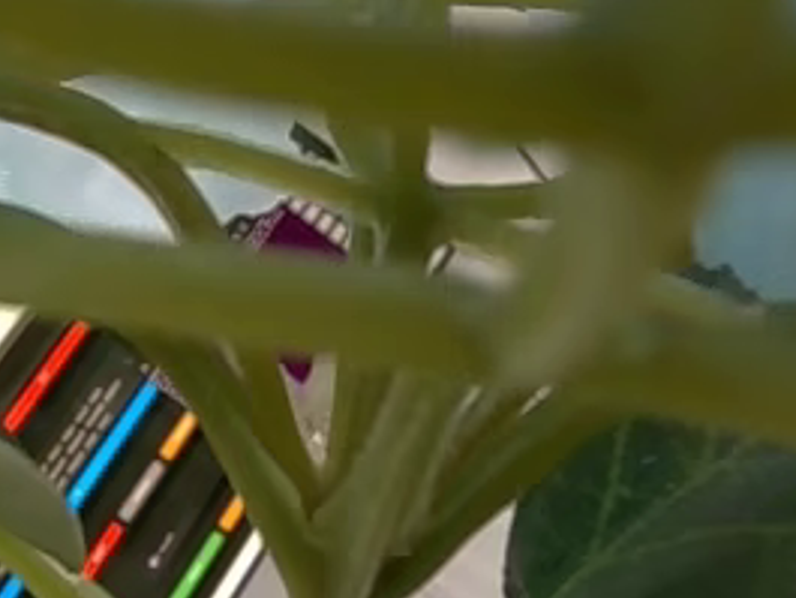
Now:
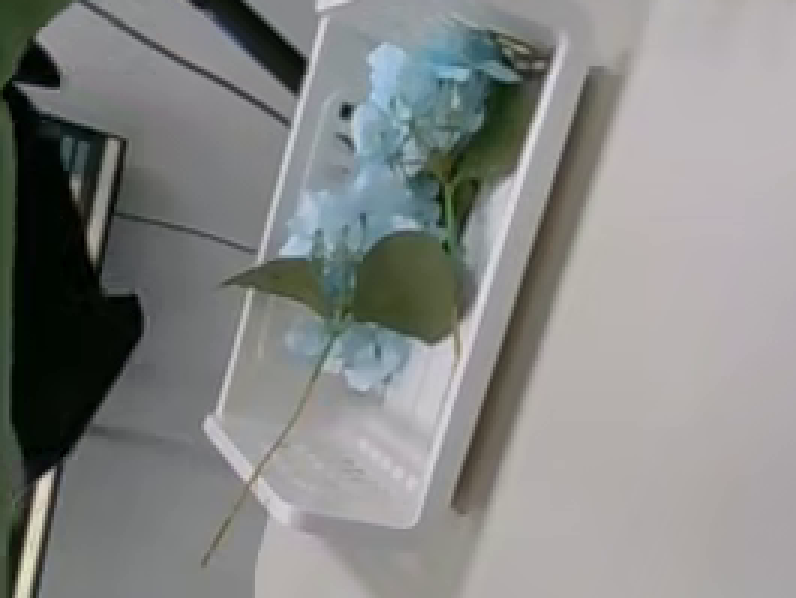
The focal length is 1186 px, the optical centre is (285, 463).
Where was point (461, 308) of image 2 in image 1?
out of view
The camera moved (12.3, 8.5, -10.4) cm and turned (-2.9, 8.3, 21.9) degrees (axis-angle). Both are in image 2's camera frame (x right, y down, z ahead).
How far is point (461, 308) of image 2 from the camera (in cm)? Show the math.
Match in image 1: out of view, so can't triangulate
Depth ≈ 83.4 cm
